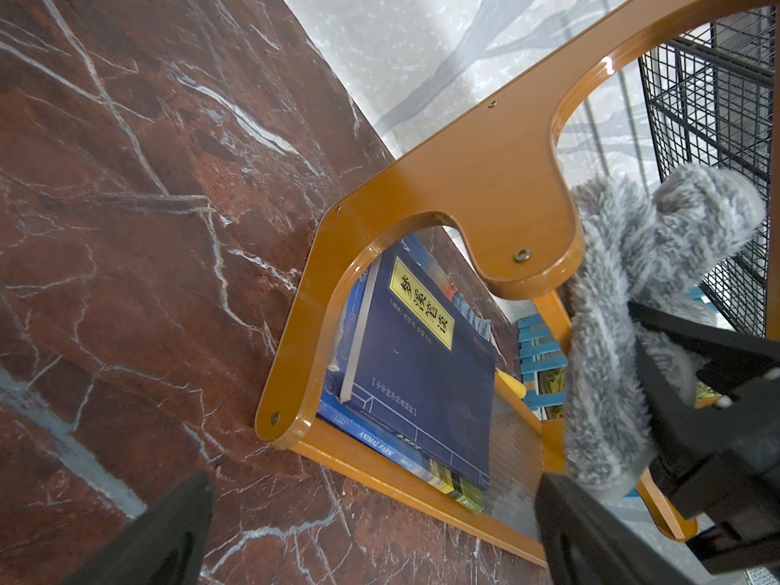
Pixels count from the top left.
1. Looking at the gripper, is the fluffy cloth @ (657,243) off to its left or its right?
Right
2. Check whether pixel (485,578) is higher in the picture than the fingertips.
No
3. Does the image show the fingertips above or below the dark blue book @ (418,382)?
Below
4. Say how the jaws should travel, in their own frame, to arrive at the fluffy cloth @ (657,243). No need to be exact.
13 centimetres right, 4 centimetres up, 9 centimetres forward
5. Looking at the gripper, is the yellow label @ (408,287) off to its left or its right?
Right
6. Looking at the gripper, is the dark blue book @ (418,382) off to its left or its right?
Right
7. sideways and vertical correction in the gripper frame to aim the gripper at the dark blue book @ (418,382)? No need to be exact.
3 centimetres right, 8 centimetres down
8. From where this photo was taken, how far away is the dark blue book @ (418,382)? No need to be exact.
25 centimetres
